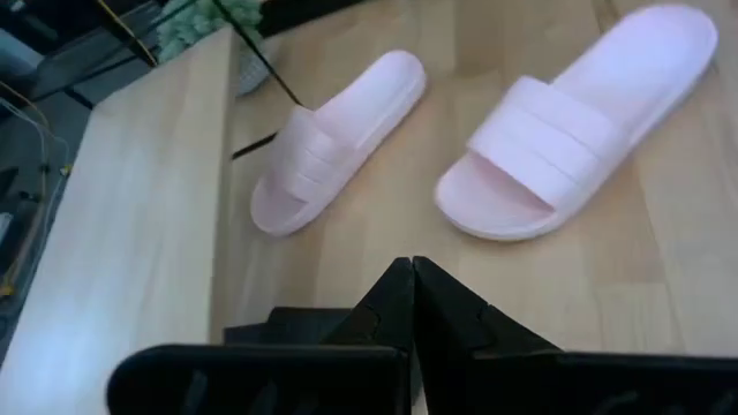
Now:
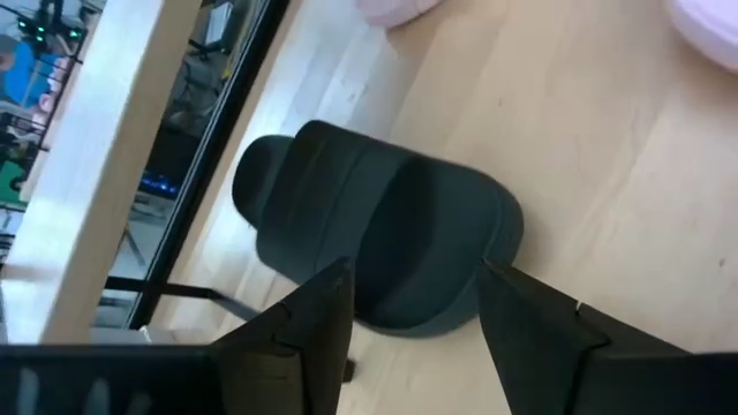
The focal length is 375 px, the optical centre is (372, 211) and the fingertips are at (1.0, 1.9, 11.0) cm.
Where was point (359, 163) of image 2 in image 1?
[321, 328]
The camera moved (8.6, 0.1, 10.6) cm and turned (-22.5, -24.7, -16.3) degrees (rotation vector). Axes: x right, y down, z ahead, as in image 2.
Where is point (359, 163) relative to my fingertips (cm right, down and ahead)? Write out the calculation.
Match in image 1: (321, 328)
Lens distortion: small
Without the rotation = (321, 328) rotated by (22.5, 24.7, 16.3) degrees = (475, 183)
Shift in x = 475 − 359 = 116 px
Pixels from centre = 475 − 372 = 103 px
Depth = (focal length × move right − pixels from centre × move ahead) ÷ shift = (375 × 8.6 − 103 × 10.6) ÷ 116 = (3225 − 1091.8) ÷ 116 = 2133.2 ÷ 116 = 18.4 cm
Right of the camera = (x − centre x) × depth ÷ focal length = (359 − 372) × 18.4 ÷ 375 = -0.6 cm
Down from the camera = (y − centre y) × depth ÷ focal length = (163 − 211) × 18.4 ÷ 375 = -2.4 cm
Offset = (right, down, depth) − fingertips = (-0.6, -2.4, 18.4) − (1.0, 1.9, 11.0) = (-1.6, -4.3, 7.4) cm
Between the fingers? no
